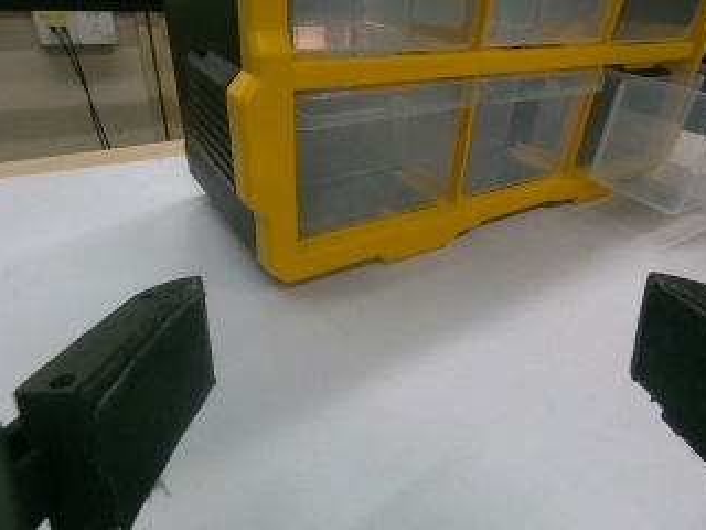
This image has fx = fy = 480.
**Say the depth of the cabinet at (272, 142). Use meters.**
0.218 meters

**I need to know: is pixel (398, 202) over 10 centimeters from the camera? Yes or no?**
Yes

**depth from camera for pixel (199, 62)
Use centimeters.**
26.8 centimeters

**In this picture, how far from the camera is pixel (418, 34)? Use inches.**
9.5 inches

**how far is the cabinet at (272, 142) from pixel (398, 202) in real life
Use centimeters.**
10.5 centimeters

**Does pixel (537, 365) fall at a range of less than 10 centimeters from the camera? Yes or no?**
No

